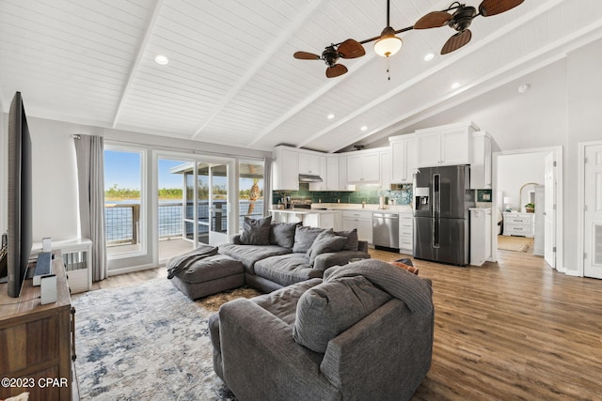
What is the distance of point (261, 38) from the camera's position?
3094 millimetres

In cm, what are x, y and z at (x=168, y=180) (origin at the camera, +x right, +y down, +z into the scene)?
(-252, -38, 494)

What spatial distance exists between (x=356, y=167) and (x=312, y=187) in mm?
1322

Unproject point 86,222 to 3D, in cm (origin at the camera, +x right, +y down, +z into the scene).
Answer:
(-325, 33, 392)

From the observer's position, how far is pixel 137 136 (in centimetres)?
445

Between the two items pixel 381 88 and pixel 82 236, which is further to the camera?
pixel 381 88

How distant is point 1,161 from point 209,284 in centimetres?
286

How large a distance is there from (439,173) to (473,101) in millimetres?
1995

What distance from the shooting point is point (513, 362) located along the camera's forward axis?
2.04 metres

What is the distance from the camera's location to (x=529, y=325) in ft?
8.59

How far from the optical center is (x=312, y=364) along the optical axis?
118cm

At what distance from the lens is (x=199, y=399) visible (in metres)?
1.68

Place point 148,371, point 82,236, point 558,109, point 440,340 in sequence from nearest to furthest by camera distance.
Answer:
1. point 148,371
2. point 440,340
3. point 82,236
4. point 558,109

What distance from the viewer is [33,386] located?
119 cm

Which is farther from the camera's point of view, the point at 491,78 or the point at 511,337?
the point at 491,78

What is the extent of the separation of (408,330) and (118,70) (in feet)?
13.1

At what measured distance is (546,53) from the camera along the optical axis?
4434 millimetres

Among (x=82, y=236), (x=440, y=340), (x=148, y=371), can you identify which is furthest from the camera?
(x=82, y=236)

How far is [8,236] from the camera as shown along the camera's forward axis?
50.2 inches

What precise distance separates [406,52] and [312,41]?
153 centimetres

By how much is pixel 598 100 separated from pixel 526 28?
1.65 metres

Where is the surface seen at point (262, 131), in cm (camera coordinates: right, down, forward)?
(-79, -145, 539)

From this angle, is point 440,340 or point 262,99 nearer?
point 440,340
